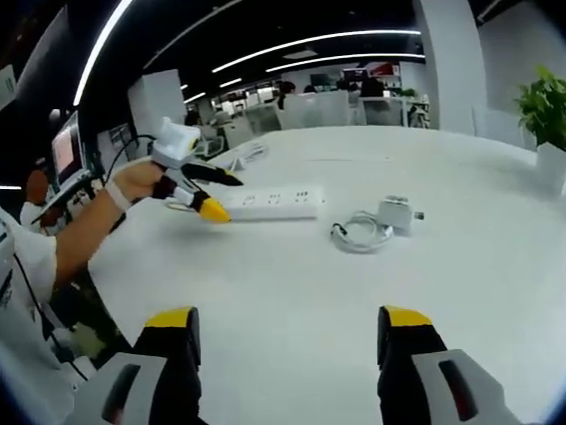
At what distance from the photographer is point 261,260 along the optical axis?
0.857 feet

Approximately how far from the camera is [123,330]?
0.590 ft

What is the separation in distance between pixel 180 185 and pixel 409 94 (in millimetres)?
5475

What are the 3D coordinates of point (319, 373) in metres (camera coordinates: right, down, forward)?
(0.028, 0.126, 0.129)

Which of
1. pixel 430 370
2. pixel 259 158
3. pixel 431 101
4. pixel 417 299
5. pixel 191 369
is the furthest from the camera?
pixel 431 101

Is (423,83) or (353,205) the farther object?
(423,83)

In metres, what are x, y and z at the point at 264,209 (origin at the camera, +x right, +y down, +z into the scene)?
(-0.030, -0.005, 0.329)

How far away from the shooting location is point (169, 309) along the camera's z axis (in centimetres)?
20.9

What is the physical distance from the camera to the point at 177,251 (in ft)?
1.03

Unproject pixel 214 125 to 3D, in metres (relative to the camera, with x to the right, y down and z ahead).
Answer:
(-1.116, -1.412, 3.093)

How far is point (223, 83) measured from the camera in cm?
464.1

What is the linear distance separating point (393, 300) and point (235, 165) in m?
0.56

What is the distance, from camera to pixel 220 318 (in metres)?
0.19

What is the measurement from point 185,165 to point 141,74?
5224mm

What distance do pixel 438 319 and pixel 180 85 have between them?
562.1cm

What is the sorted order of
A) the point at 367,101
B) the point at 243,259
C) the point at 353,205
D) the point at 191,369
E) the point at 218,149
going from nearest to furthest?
the point at 191,369, the point at 243,259, the point at 353,205, the point at 367,101, the point at 218,149

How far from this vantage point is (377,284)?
19.2cm

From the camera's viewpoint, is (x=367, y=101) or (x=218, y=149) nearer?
(x=367, y=101)

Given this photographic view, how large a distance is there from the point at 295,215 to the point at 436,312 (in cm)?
23.5

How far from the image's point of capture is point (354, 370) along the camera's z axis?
124mm

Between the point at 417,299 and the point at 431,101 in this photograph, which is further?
the point at 431,101

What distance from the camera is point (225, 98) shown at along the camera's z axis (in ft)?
15.74

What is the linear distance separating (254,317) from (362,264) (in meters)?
0.13
